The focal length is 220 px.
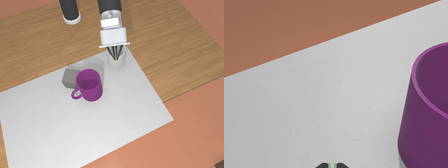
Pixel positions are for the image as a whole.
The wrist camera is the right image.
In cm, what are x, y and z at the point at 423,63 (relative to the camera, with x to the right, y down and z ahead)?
(7.6, -1.8, 19.6)

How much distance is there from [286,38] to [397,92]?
1.856 meters

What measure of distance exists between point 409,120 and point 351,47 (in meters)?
0.208

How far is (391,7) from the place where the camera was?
2.176m

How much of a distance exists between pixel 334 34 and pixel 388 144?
179.8cm

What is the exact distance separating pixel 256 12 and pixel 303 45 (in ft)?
2.939

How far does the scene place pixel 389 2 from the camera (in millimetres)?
2238

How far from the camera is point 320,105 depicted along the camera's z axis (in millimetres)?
300

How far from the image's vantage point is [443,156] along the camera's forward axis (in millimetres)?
175

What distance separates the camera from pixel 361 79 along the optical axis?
32.3 centimetres

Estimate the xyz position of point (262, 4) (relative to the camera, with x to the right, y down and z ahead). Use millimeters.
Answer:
(-840, -905, 2518)

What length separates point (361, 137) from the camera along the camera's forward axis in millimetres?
262

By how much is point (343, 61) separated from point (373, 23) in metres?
1.779

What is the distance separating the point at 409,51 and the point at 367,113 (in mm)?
135

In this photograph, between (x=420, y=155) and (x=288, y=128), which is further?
(x=288, y=128)

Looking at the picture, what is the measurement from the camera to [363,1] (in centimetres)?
231.5

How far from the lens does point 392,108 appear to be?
28.5 cm

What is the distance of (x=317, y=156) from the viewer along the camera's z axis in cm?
25.1

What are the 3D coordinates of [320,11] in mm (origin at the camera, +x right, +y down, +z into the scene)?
(-155, -734, 2267)
